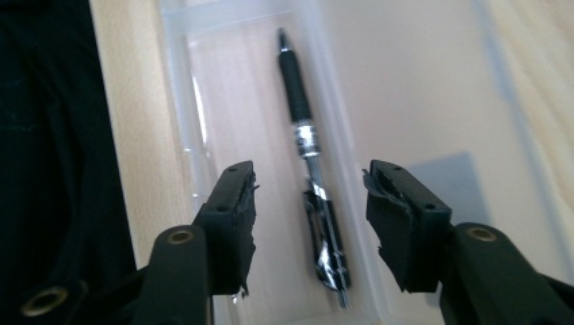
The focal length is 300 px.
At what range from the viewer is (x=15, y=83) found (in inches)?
6.99

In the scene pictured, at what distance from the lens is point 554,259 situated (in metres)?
0.150

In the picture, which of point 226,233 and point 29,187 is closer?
point 226,233

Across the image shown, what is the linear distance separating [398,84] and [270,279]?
0.126 m

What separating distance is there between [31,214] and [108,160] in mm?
48

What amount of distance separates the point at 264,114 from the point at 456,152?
106mm

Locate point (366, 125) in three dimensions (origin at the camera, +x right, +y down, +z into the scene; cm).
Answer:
(4.4, -2.0, 16.1)

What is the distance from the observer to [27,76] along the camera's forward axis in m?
0.185

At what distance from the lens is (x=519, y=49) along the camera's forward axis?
6.53 inches

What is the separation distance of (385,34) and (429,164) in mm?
78

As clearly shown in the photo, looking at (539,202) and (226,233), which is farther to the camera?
(539,202)

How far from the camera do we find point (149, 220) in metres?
0.155

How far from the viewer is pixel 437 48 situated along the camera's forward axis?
0.546 feet

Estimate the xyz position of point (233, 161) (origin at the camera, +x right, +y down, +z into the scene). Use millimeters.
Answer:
(-29, 0, 159)

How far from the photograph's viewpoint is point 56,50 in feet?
0.695

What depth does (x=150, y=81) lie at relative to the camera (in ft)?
0.542

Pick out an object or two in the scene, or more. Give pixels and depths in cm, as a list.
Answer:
- pen [305, 136]: 15.3 cm
